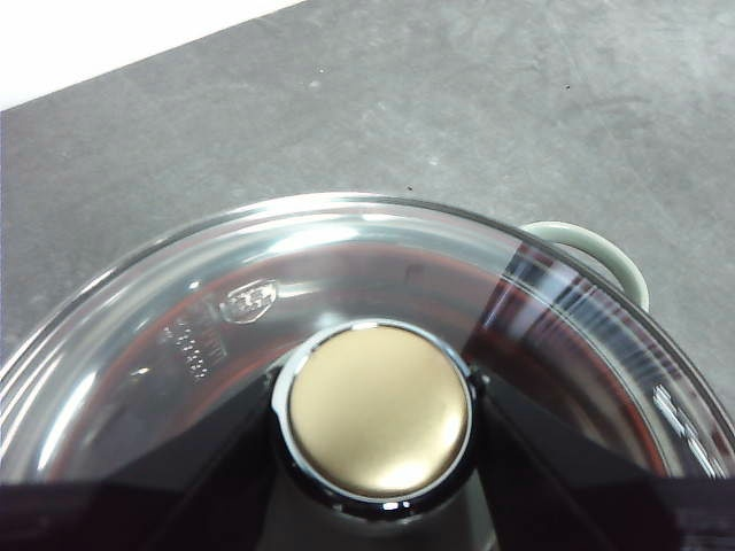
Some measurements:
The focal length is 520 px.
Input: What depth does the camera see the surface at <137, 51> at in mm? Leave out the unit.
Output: 517
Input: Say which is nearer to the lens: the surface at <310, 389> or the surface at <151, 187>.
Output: surface at <310, 389>
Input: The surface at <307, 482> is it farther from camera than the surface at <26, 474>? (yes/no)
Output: No.
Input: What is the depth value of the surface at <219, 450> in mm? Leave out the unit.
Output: 91
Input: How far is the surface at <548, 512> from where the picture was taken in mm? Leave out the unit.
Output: 88
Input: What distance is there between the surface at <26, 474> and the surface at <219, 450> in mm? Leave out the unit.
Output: 114
